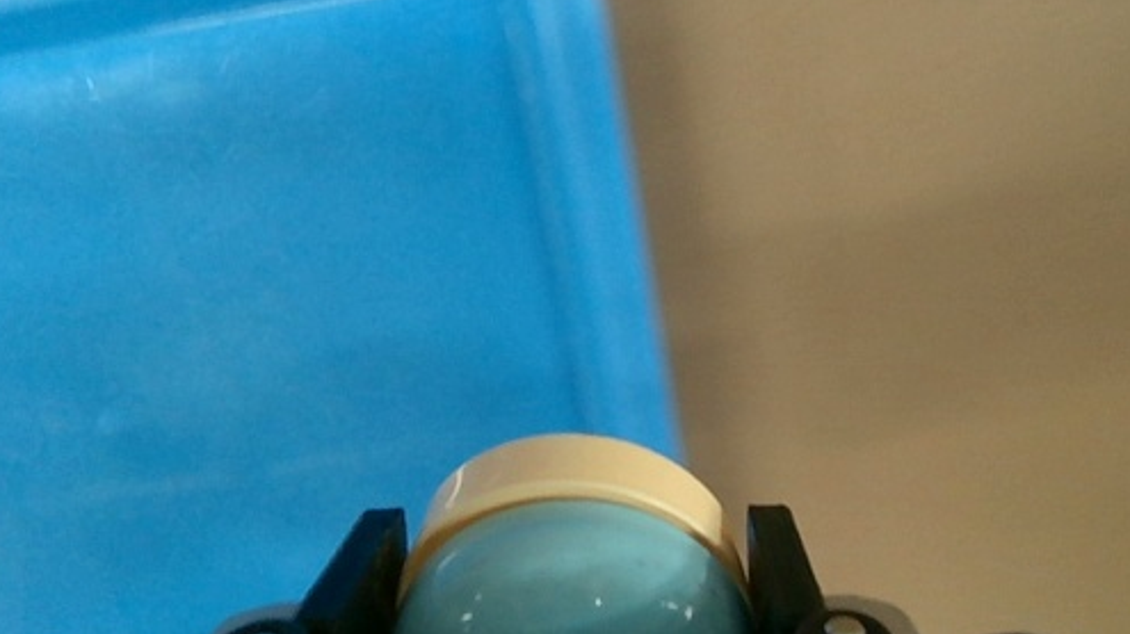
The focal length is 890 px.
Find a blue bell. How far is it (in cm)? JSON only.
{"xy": [569, 612], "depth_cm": 12.3}
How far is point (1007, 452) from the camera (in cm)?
27.8
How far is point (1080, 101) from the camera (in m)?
0.244
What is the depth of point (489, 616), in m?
0.124
